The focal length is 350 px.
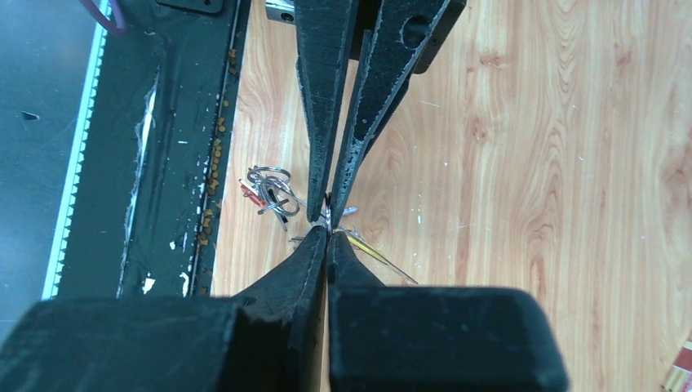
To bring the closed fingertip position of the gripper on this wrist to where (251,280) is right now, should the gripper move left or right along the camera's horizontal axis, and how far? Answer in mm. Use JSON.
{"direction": "left", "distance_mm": 87}

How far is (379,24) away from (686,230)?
544mm

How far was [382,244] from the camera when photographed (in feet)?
1.246

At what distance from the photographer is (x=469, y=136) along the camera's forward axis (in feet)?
1.321

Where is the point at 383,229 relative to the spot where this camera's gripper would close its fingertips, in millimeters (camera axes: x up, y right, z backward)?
(-20, 50, -232)

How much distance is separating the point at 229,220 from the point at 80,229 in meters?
0.140

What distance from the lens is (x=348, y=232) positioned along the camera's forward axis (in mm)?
375

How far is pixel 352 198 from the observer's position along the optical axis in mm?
379

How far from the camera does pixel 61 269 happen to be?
1.088 ft

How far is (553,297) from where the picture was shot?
404mm

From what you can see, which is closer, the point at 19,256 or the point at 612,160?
the point at 19,256

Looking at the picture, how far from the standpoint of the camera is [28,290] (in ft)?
1.074

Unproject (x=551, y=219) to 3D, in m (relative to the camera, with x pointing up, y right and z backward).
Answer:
(-0.030, 0.247, -0.410)

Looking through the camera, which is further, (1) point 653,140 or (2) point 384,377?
(1) point 653,140

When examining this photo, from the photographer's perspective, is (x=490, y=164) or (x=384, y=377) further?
(x=490, y=164)

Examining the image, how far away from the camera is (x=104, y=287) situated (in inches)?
13.18

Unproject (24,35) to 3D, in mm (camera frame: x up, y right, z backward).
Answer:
(155, -310, -340)

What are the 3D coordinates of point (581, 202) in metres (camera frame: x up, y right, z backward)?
(-0.011, 0.288, -0.417)

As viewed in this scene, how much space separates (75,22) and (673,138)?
2.308ft

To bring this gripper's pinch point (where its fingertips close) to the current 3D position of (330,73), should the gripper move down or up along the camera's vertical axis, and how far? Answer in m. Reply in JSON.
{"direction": "up", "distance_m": 0.056}

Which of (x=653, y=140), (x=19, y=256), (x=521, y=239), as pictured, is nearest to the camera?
(x=19, y=256)

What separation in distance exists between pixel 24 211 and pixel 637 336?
2.238 ft

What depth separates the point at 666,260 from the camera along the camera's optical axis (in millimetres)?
428

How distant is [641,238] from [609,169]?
93 mm

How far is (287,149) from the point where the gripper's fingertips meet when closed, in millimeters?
239

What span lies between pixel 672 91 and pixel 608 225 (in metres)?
0.200

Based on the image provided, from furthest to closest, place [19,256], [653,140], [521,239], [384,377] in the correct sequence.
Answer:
[653,140] → [521,239] → [19,256] → [384,377]
